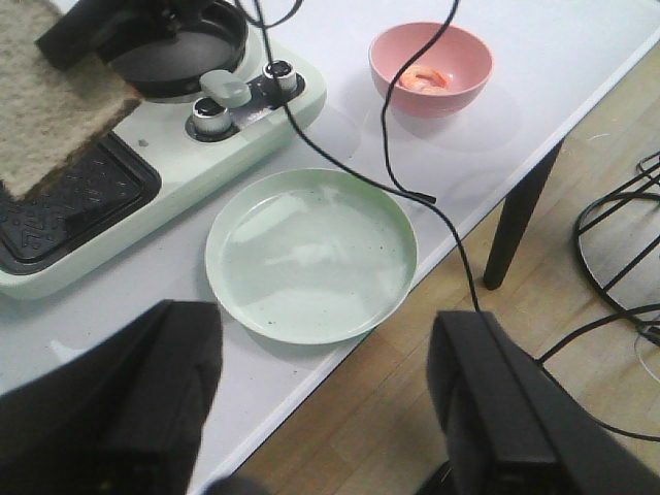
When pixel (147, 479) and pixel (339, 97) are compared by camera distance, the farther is pixel (339, 97).
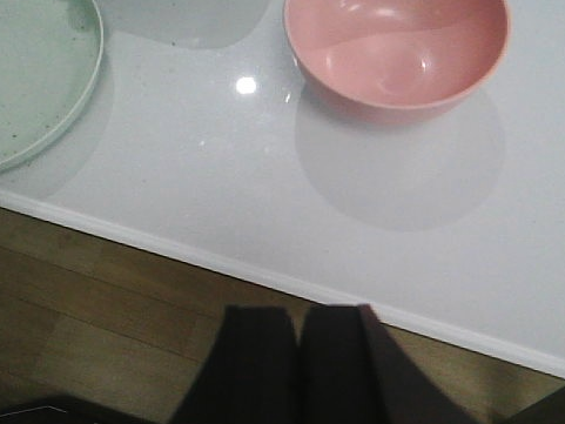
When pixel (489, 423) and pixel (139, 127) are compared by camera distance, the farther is pixel (489, 423).
